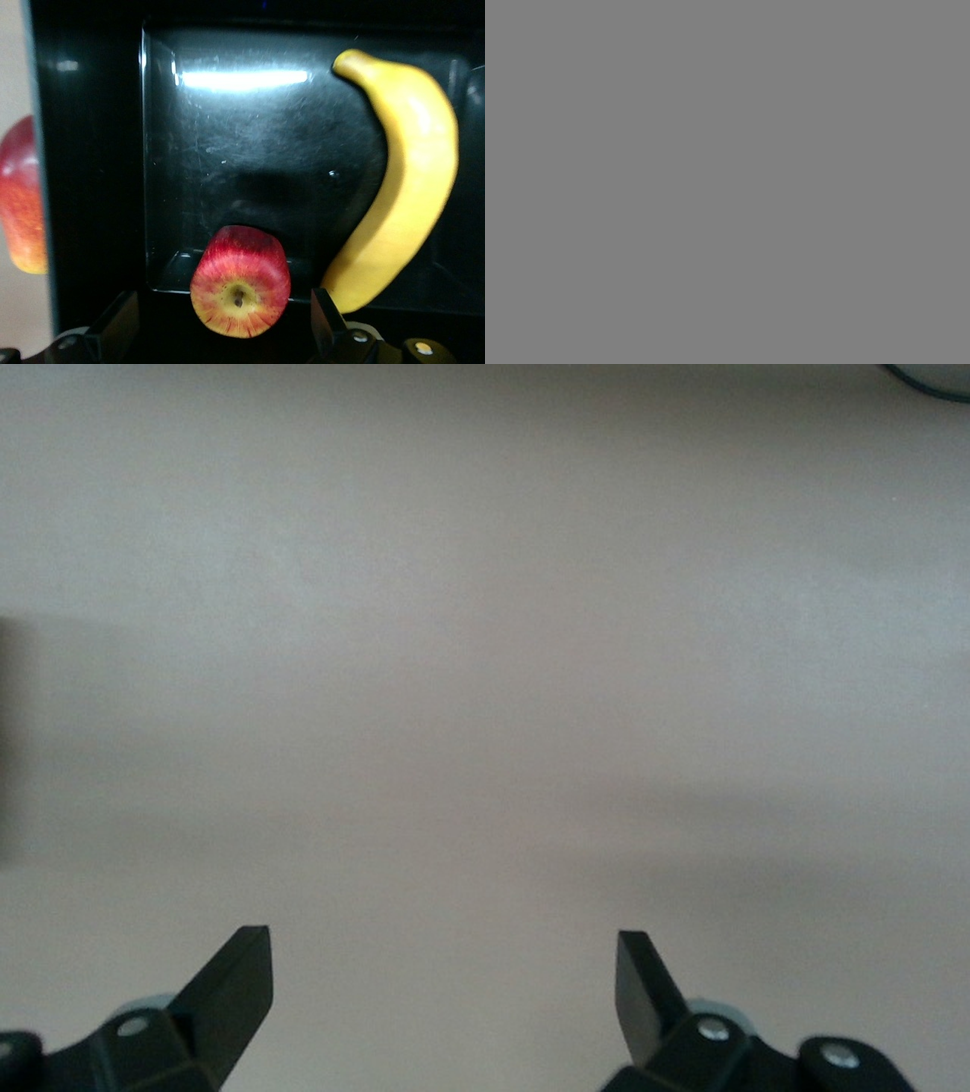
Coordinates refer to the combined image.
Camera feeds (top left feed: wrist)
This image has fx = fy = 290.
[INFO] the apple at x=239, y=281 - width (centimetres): 6
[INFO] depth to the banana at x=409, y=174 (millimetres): 191
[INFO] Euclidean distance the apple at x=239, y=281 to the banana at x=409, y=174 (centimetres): 13
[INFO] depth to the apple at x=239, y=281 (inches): 7
